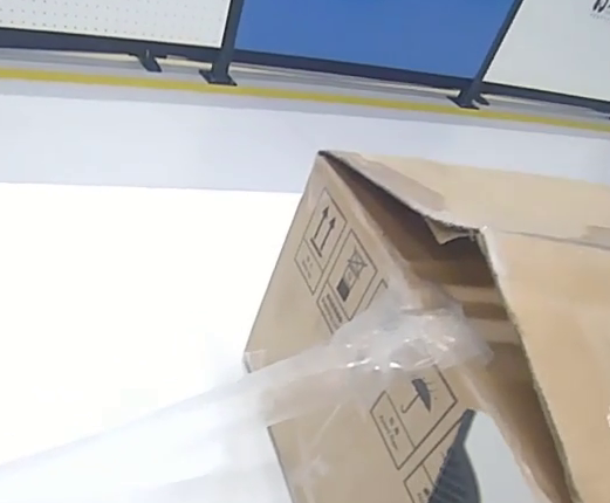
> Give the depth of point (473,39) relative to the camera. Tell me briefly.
322.3 cm, roughly.
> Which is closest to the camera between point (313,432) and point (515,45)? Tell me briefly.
Point (313,432) is closest.
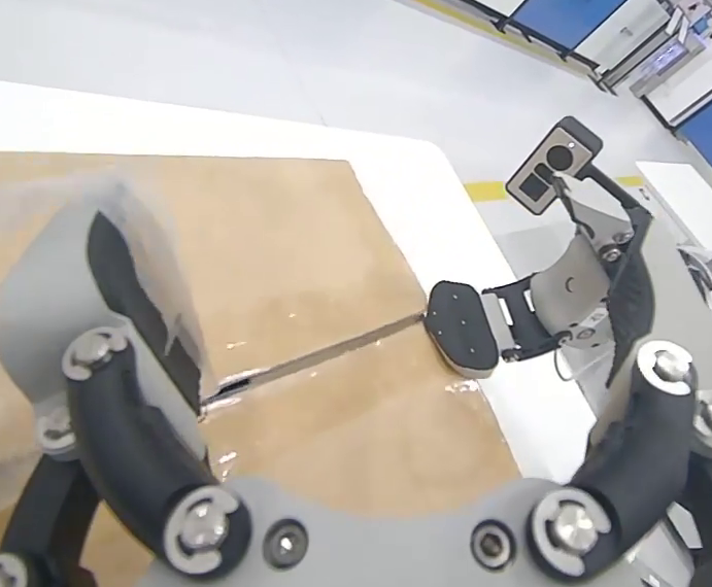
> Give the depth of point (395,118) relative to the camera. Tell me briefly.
204.8 cm, roughly.
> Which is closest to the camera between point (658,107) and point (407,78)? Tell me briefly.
Point (407,78) is closest.
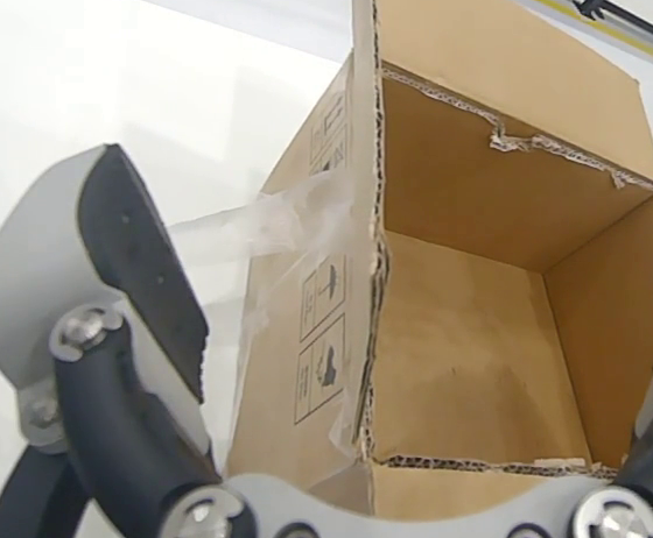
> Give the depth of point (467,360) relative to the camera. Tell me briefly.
45.2 cm, roughly.
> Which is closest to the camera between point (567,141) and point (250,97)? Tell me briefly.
Point (567,141) is closest.
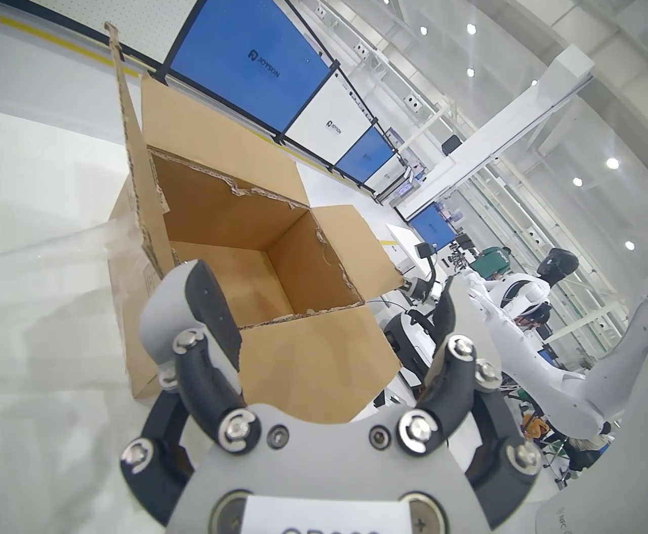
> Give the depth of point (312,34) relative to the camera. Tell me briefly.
222.8 cm, roughly.
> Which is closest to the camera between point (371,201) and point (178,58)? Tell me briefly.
Point (178,58) is closest.
